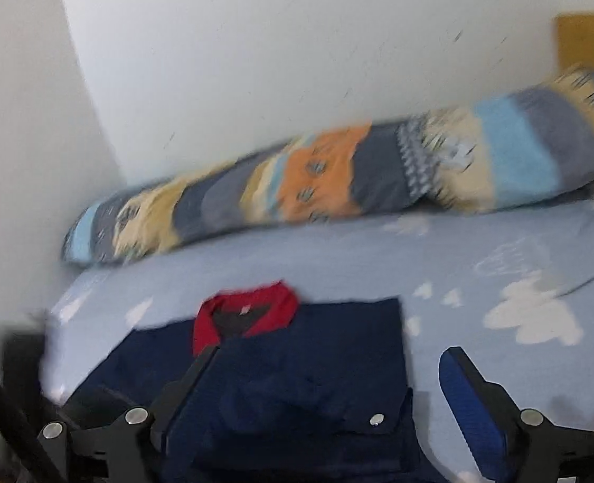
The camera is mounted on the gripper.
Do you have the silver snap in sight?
Yes
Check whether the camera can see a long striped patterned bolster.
Yes
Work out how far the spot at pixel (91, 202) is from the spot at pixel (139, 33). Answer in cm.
Approx. 73.2 centimeters
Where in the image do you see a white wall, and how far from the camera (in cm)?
(286, 30), 96.2 centimeters
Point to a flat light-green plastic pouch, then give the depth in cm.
Not visible
